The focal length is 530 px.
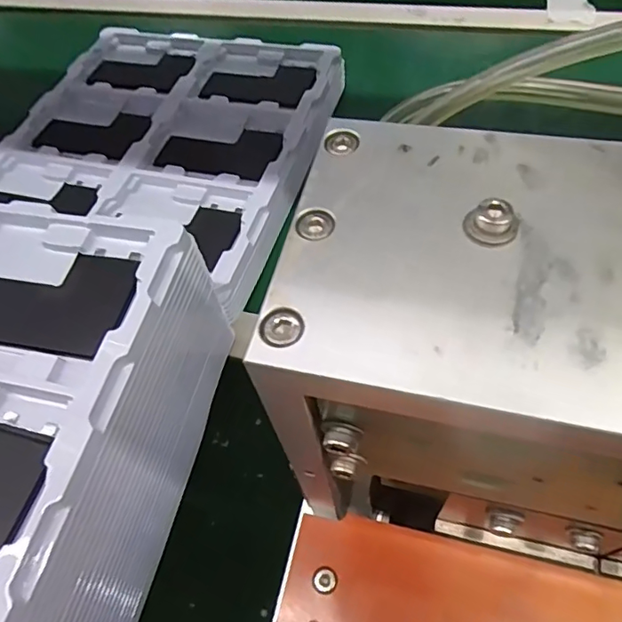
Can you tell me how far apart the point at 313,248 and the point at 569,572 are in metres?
0.168

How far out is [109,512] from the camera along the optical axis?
10.23 inches

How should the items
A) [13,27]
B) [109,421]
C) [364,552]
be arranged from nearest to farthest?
[364,552], [109,421], [13,27]

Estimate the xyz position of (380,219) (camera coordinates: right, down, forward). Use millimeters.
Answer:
(17, -22, 128)

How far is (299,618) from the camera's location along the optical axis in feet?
0.660

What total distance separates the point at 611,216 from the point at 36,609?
24.9 cm

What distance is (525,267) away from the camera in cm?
11.7

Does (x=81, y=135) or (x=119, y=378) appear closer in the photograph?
(x=119, y=378)

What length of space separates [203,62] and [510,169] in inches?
19.52

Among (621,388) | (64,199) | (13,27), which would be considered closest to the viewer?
(621,388)

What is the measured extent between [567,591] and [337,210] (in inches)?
6.70

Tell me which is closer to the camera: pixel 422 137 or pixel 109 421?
pixel 422 137

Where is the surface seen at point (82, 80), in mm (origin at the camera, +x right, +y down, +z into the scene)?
(-239, -240, 552)

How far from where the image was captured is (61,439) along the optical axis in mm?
235

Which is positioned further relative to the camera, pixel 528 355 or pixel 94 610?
pixel 94 610

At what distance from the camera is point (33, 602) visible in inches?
8.38

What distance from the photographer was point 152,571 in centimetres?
31.5

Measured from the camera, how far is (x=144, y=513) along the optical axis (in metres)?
0.296

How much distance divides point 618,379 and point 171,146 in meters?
0.453

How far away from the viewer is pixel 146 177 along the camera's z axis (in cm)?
46.4

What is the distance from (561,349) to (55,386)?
0.766 ft

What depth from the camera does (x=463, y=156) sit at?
0.449ft

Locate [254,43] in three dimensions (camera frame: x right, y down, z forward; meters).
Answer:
(-0.059, -0.281, 0.556)
